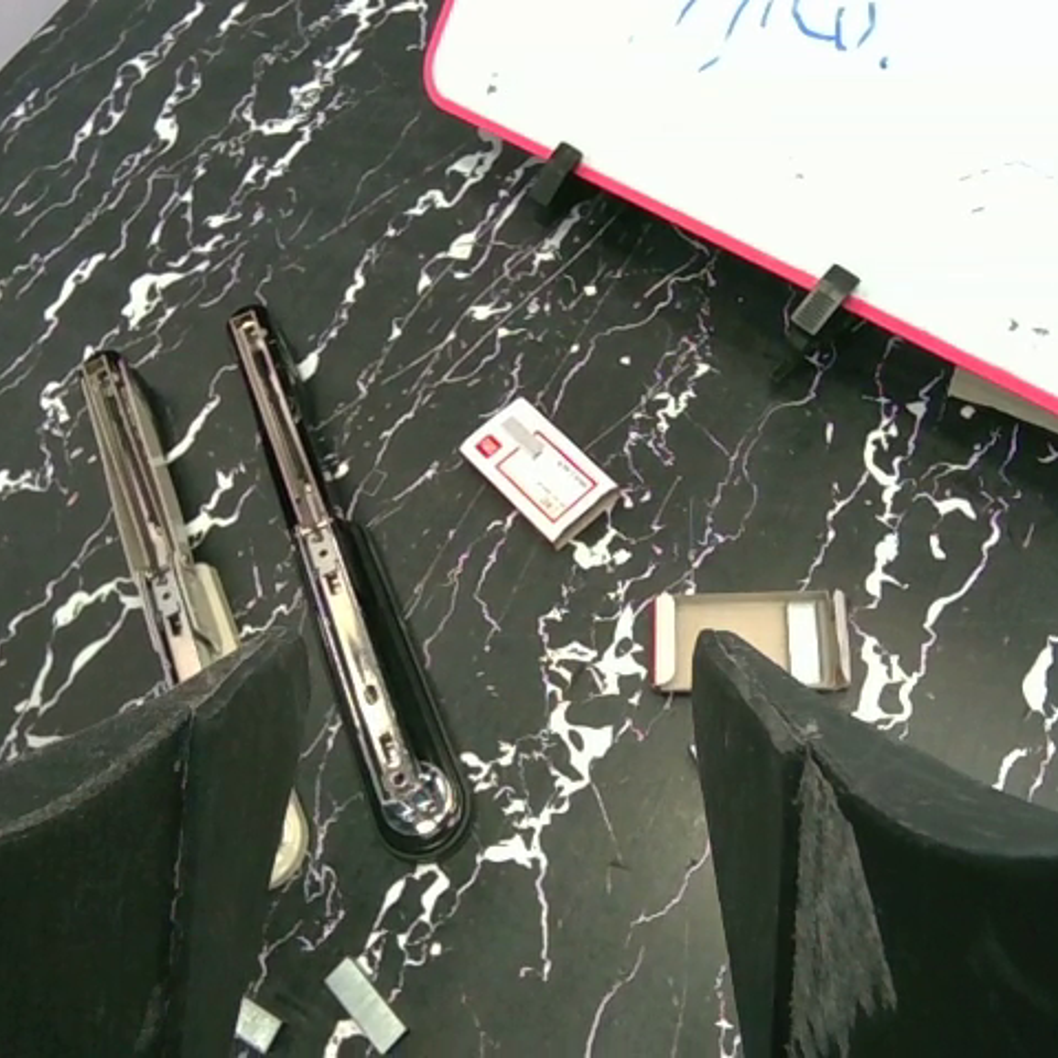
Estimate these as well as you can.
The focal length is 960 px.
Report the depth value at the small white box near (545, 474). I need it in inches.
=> 16.9 in
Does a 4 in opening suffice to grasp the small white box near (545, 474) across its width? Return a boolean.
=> True
